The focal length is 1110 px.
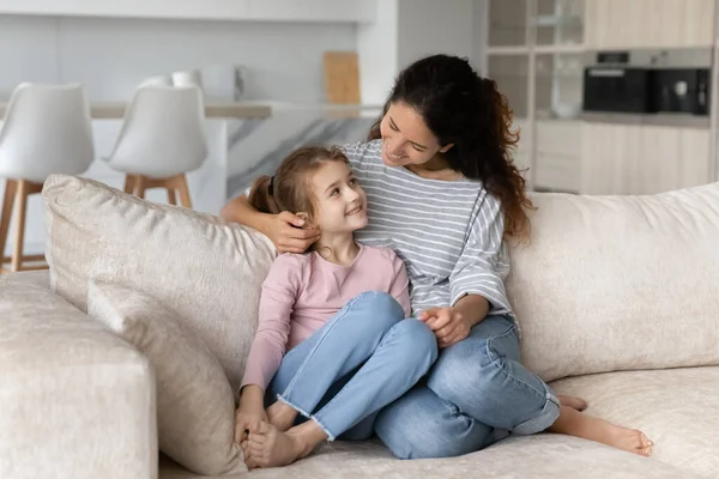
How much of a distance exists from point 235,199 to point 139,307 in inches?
24.4

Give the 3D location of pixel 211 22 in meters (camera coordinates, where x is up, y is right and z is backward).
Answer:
(1.29, -0.87, -6.59)

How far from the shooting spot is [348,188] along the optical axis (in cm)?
218

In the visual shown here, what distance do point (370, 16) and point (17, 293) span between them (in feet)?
16.6

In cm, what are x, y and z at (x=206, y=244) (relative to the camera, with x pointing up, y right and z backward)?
(-1, -28, -207)

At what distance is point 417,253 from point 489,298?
20cm

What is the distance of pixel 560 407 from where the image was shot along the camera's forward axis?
2021mm

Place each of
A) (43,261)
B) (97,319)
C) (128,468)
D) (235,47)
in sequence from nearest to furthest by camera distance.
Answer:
(128,468) → (97,319) → (43,261) → (235,47)

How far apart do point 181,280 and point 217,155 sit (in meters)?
3.46

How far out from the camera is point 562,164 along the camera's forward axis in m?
6.03

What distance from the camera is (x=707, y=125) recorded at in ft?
16.4

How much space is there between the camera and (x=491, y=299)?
6.95 feet

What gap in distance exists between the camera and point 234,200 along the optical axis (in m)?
2.37

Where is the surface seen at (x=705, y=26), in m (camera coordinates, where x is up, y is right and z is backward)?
(0.94, 1.53, -4.94)

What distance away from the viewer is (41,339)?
157cm

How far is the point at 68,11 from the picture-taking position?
19.3 feet

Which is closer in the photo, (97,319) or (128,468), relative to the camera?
(128,468)

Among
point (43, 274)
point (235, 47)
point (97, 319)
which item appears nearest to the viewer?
point (97, 319)

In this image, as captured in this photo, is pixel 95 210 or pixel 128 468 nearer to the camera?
pixel 128 468

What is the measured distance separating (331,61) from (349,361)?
17.0 feet

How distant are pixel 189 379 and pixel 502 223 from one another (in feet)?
2.68

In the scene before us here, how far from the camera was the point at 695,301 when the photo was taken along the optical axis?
2.38m

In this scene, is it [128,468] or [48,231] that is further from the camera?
[48,231]
